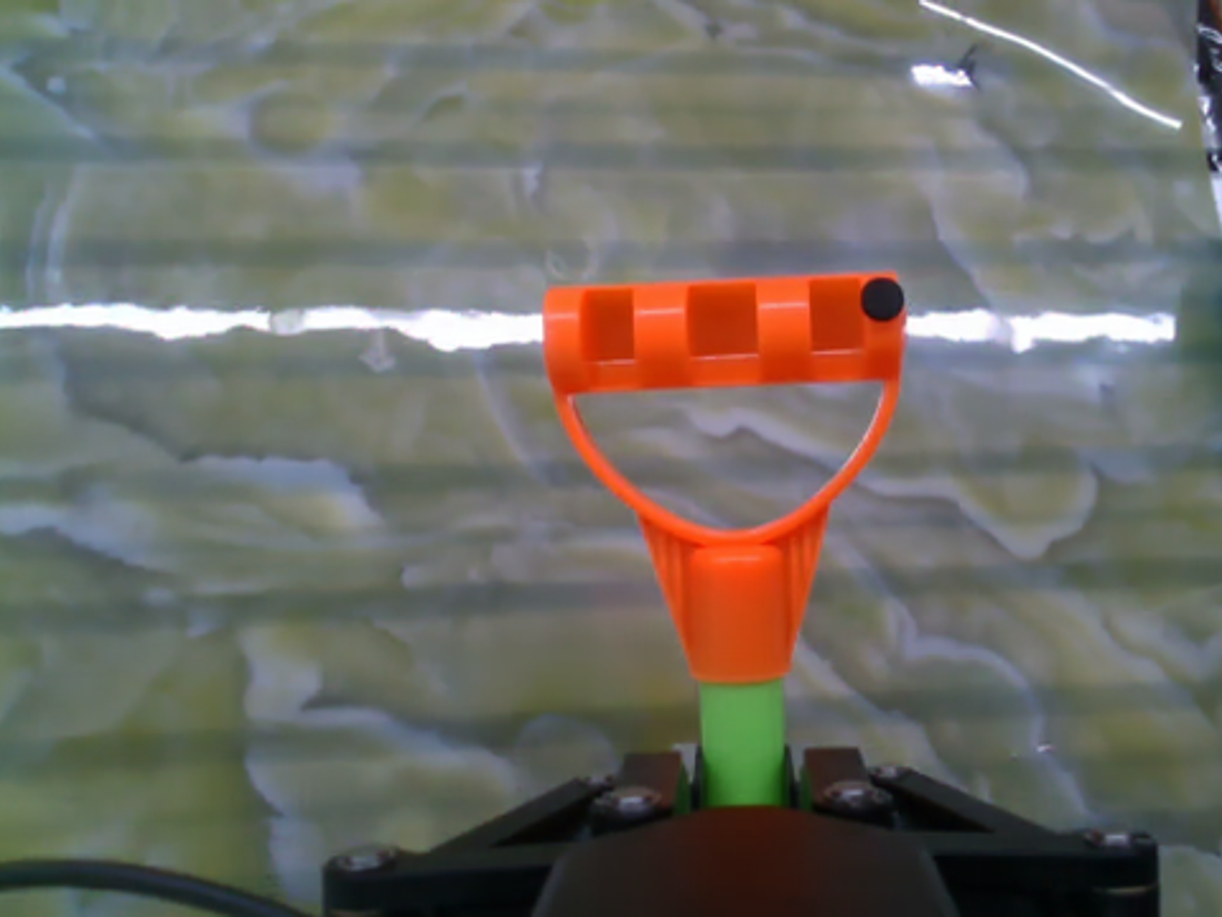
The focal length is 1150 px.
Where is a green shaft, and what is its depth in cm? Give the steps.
Position in the image: (742, 709)
Endpoints: (701, 745), (782, 742)
Size in pixels = sqrt((782 - 701)^2 + (745 - 742)^2) = 81 px
Physical size: about 1.1 cm
Depth = focal length * physical size / size in pixels = 1150 * 1.1 / 81 = 15.6 cm
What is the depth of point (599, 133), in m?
0.42
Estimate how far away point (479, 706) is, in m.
0.34
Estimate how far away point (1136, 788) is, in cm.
35.9
